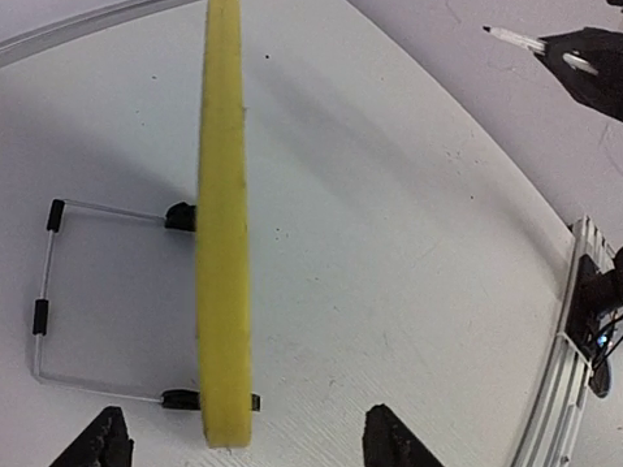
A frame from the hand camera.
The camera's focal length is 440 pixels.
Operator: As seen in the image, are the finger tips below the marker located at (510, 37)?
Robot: yes
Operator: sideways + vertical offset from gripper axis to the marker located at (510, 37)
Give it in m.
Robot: 0.186m right, 0.079m up
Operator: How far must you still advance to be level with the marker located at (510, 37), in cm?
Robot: 23.2cm
